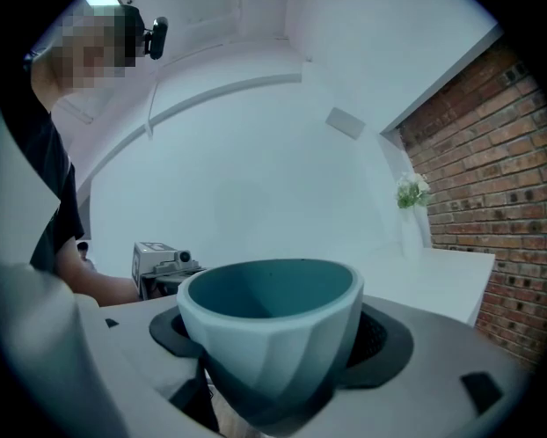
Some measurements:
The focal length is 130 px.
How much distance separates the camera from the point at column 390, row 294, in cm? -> About 29.5 centimetres.
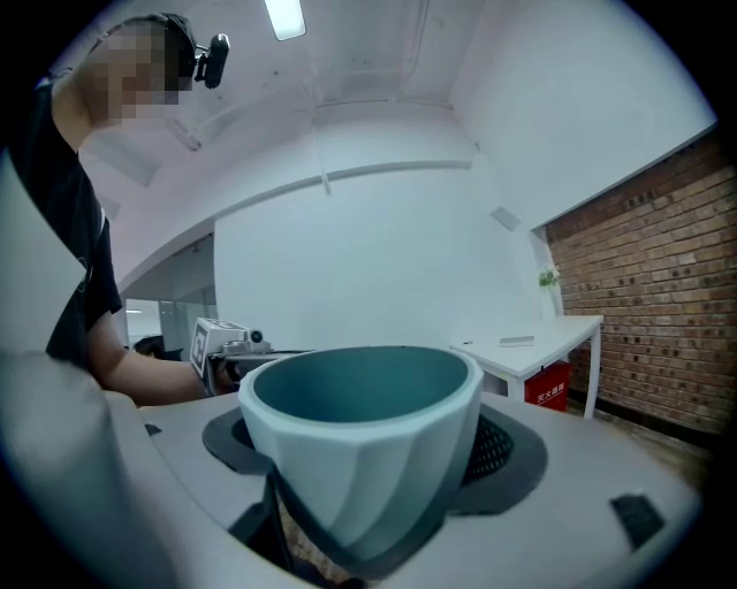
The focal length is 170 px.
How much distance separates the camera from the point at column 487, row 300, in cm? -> About 108.6 centimetres.
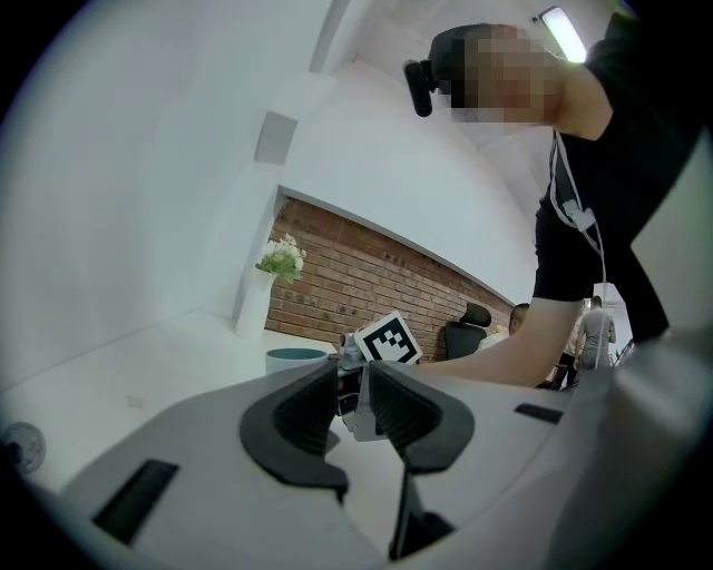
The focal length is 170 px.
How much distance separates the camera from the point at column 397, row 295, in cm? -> About 112.3 centimetres.
